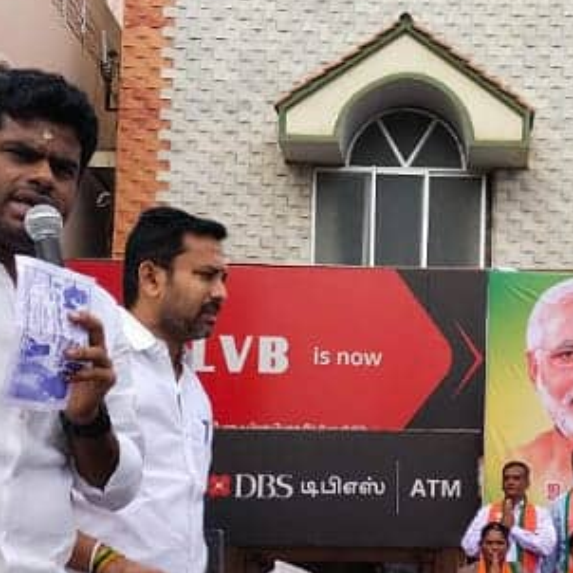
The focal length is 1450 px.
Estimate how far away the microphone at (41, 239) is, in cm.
237.3
